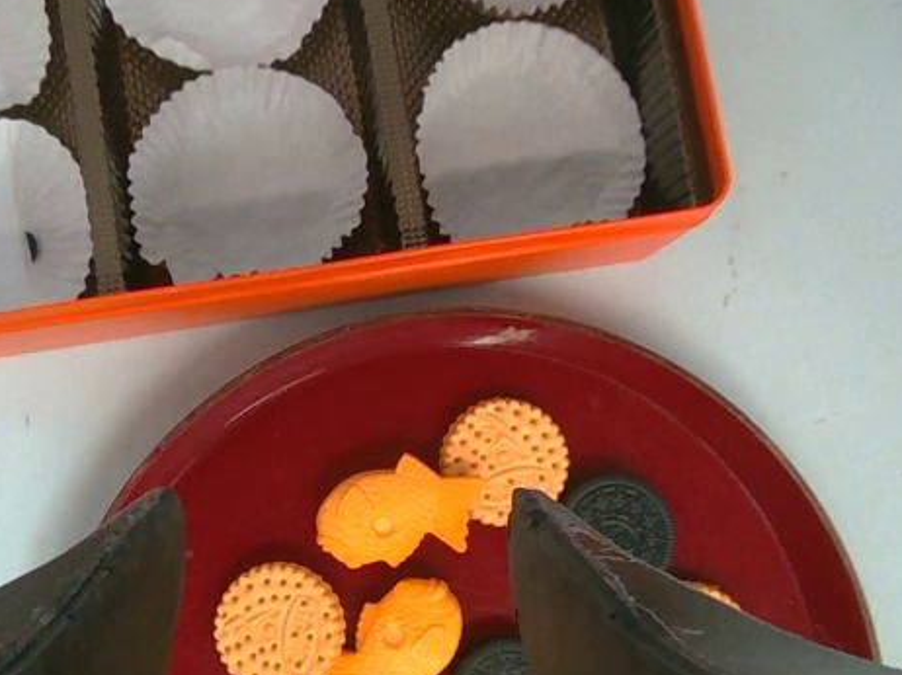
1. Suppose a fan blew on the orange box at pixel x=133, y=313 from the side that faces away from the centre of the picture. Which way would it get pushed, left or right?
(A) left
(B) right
(B) right
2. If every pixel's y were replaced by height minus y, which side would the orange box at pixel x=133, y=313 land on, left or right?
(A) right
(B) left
(B) left
